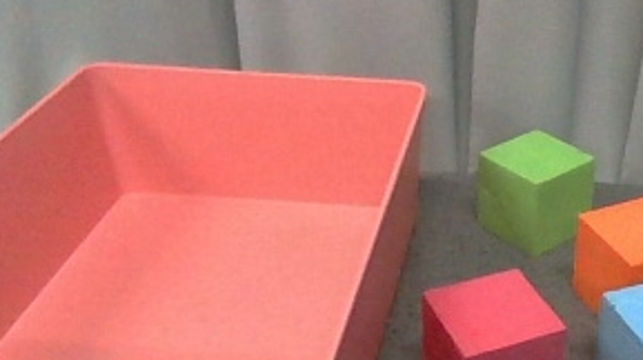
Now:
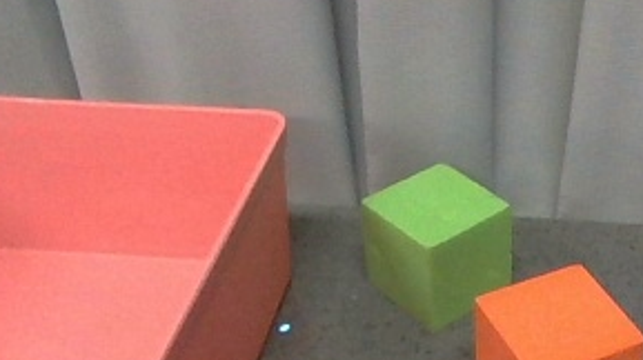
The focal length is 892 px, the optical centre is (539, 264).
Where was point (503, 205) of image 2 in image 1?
[589, 158]
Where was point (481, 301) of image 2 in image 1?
[584, 216]
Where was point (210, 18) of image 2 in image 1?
[357, 15]
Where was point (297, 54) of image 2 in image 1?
[423, 44]
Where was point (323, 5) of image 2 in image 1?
[447, 5]
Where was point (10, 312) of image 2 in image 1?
[199, 238]
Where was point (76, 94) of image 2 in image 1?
[237, 78]
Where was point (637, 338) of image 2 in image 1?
out of view
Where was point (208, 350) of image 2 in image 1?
[396, 234]
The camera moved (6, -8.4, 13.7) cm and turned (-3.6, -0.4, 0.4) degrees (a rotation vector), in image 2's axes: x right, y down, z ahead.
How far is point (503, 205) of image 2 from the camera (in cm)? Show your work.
Same point in image 1: (589, 158)
Lens distortion: small
With the camera's turn undone = (589, 158) rotated by (3.6, 0.4, -0.4) degrees = (595, 100)
Parallax in y = 100 − 205 = -105 px
Pixels from centre = 100 − 264 = -164 px
Depth = (focal length × move down − pixels from centre × move ahead) ÷ parallax = (892 × (-8.4) − (-164) × 13.7) ÷ (-105) = (-7492.8 − (-2246.8)) ÷ (-105) = -5246 ÷ (-105) = 50.0 cm
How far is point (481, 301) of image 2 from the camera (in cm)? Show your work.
Same point in image 1: (584, 216)
Lens distortion: small
With the camera's turn undone = (584, 216) rotated by (3.6, 0.4, -0.4) degrees = (590, 159)
Parallax in y = 159 − 301 = -142 px
Pixels from centre = 159 − 264 = -105 px
Depth = (focal length × move down − pixels from centre × move ahead) ÷ parallax = (892 × (-8.4) − (-105) × 13.7) ÷ (-142) = (-7492.8 − (-1438.5)) ÷ (-142) = -6054.3 ÷ (-142) = 42.6 cm
